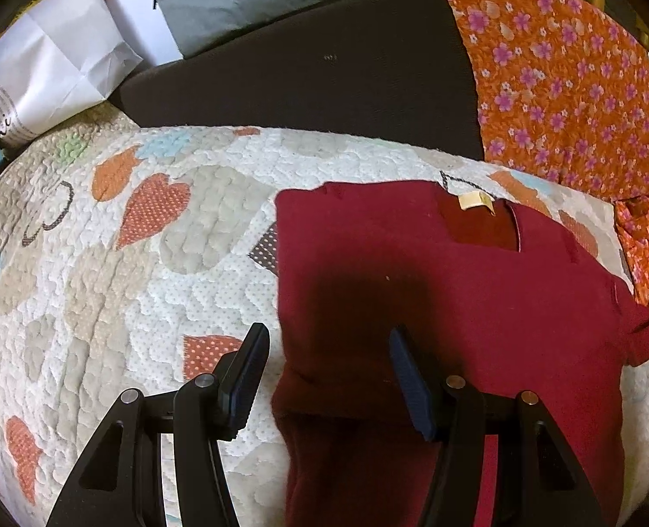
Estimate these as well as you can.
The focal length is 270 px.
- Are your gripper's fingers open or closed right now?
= They are open, with clear gaps between the fingers.
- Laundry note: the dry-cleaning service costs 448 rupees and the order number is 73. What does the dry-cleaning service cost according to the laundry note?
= The dry-cleaning service costs 448 rupees.
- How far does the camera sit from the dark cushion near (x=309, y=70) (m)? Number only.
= 0.292
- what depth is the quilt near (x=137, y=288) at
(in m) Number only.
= 0.184
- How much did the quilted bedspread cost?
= I can't tell what the quilted bedspread cost from the photo.
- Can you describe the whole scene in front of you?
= A dark red garment lies on a pale quilted cover patterned with hearts and other shapes. Behind it are a dark padded surface, an orange floral fabric and a white crinkled bag or wrapper. Black gripper fingers reach in from the bottom of the view.
